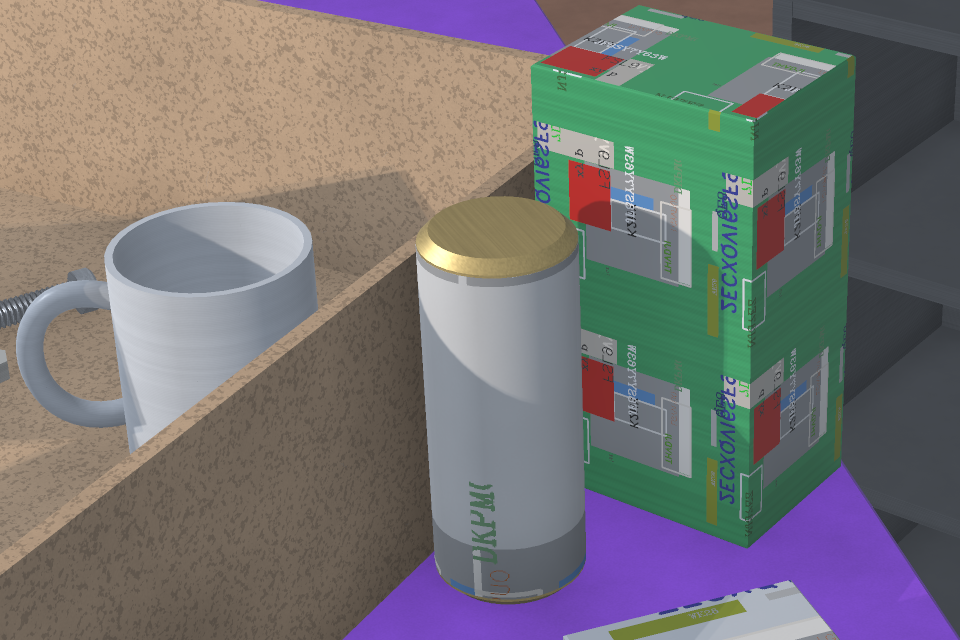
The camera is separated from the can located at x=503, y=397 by 77.9 cm.
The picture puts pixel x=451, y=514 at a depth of 81.0 cm.
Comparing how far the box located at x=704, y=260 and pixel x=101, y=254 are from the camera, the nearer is the box located at x=704, y=260.
